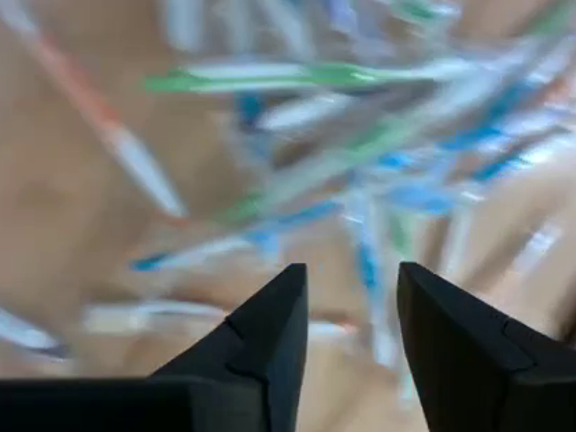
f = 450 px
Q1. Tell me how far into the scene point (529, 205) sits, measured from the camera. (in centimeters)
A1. About 38.3 cm.

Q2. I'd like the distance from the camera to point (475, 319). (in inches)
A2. About 2.9 in.

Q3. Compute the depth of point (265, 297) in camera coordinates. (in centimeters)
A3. About 8.6 cm.

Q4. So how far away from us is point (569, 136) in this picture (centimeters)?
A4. About 37.6 cm.

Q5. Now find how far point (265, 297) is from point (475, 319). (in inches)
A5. About 1.5 in.

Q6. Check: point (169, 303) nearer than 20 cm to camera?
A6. No.

